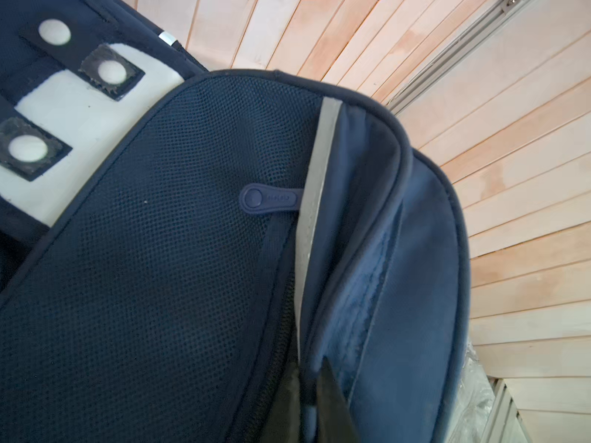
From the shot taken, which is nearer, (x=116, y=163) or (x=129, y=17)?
(x=116, y=163)

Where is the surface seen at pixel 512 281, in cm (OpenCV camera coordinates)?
(52.4, 13.6, 56.7)

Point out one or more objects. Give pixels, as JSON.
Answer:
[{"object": "bag", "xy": [151, 268]}]

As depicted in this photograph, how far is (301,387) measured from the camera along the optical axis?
7.9 cm

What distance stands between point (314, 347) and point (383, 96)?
74.4 cm

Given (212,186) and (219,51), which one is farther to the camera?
(219,51)

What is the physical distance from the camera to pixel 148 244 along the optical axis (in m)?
0.126

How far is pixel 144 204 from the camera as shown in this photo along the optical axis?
0.132 metres

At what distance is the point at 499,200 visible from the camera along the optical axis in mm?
575

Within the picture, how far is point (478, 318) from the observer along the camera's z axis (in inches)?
24.58

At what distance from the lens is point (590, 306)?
0.477 metres

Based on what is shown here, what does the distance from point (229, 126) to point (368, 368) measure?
132 mm

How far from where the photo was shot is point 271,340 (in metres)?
0.113

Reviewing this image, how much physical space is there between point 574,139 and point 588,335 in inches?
14.98

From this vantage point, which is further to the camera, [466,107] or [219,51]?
[466,107]

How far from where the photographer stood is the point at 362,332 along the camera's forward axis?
0.313 ft

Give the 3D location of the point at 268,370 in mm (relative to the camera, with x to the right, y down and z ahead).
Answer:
(-12, 61, 108)

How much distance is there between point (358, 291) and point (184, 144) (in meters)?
0.119
